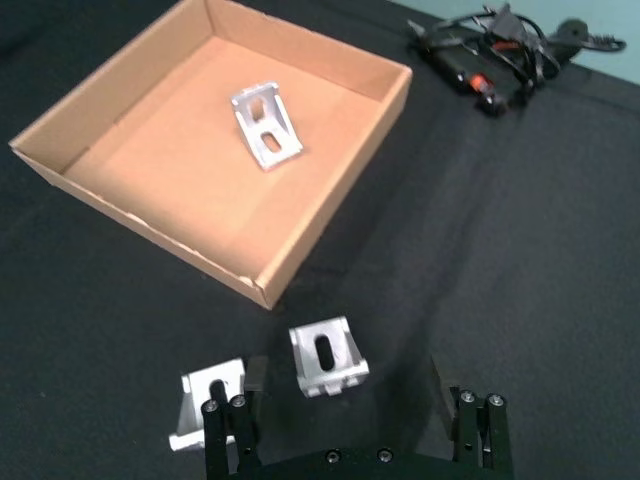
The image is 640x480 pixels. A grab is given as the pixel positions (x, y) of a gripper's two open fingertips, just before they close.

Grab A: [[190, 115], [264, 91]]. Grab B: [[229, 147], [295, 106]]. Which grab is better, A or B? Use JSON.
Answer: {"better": "B", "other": "misses"}

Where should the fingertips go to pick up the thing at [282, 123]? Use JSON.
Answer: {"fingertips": [[220, 147], [304, 107]]}

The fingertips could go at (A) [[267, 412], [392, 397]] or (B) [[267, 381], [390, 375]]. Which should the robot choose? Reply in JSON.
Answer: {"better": "B", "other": "slips"}

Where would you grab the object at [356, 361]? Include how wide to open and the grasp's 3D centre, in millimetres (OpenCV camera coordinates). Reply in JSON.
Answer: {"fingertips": [[275, 380], [375, 344]], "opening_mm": 62, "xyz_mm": [4, 71, 229]}

